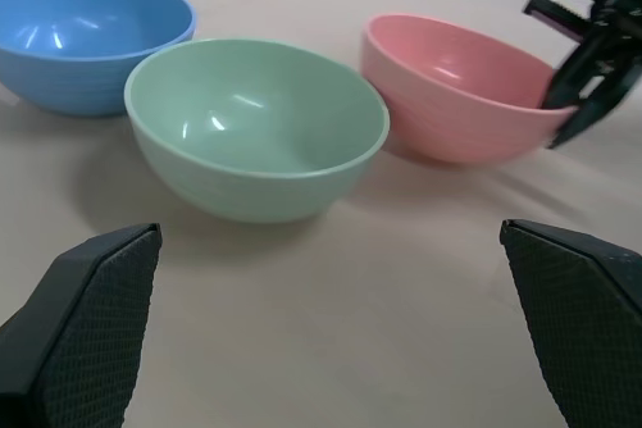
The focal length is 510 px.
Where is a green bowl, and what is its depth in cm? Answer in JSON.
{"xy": [262, 131], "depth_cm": 31.1}
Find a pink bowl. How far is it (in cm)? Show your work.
Pixel: (467, 114)
Endpoints: (361, 64), (556, 129)
Span in pixels = √((556 − 361)² + (129 − 64)²) = 206 px
Physical span ≈ 11.8 cm
Depth = focal length × physical span ÷ span in pixels = 510 × 11.8 ÷ 206 = 29.2 cm
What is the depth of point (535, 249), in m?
0.089
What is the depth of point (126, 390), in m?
0.080
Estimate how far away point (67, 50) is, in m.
0.337
